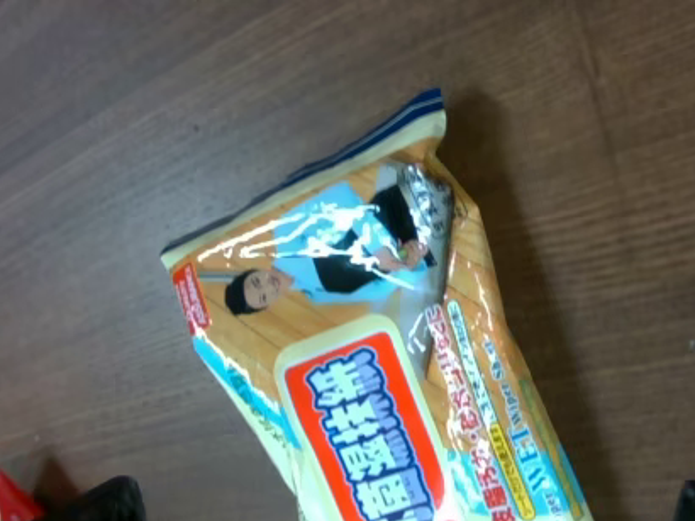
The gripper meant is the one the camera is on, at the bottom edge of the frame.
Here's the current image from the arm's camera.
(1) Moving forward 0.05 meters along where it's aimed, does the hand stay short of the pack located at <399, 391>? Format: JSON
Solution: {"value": true}
